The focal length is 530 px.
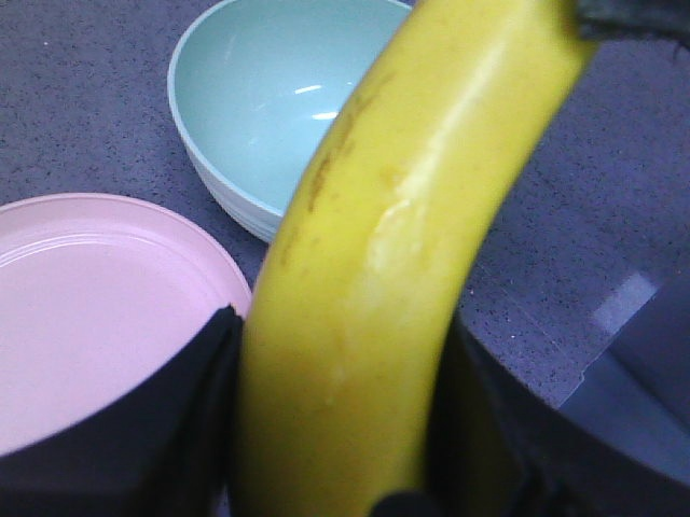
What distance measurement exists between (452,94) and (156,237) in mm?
266

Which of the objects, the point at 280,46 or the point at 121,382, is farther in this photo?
the point at 280,46

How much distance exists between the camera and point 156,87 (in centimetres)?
41.3

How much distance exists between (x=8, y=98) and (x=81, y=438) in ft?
1.29

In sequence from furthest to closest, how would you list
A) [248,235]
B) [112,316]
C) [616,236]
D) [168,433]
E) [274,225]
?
1. [616,236]
2. [248,235]
3. [112,316]
4. [274,225]
5. [168,433]

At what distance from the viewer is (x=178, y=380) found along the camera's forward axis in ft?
0.29

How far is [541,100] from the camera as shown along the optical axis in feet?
0.33

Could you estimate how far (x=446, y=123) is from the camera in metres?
0.10

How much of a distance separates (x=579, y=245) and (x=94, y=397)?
1.130ft

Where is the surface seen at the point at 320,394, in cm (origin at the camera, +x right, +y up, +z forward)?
(-0.4, -2.8, 9.4)

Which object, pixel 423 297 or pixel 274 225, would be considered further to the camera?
pixel 274 225

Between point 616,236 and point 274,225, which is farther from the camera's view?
point 616,236

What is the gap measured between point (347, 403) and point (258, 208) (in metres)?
0.17

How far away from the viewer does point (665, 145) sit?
0.49 m

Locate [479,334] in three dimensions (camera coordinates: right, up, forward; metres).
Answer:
(0.088, -0.066, 0.348)

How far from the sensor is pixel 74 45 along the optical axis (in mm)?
421

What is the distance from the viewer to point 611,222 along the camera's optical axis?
425 millimetres

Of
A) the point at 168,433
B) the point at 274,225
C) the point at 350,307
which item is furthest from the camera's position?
the point at 274,225

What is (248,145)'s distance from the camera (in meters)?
0.37

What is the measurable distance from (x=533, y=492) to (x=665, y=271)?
0.41 m

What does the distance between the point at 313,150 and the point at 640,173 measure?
0.948ft

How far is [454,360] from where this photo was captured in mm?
103

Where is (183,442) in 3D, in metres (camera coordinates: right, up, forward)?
(-0.024, -0.030, 0.078)
